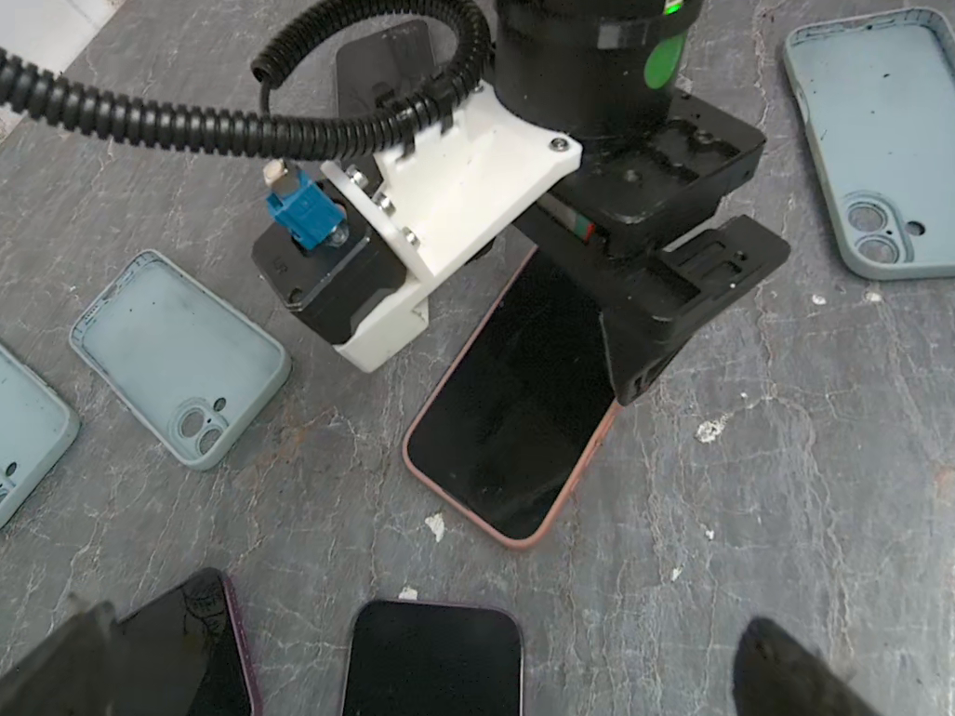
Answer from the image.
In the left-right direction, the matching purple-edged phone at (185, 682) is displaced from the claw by 100 mm left.
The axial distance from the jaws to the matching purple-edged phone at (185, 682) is 107 mm.
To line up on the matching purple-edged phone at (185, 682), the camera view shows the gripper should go down.
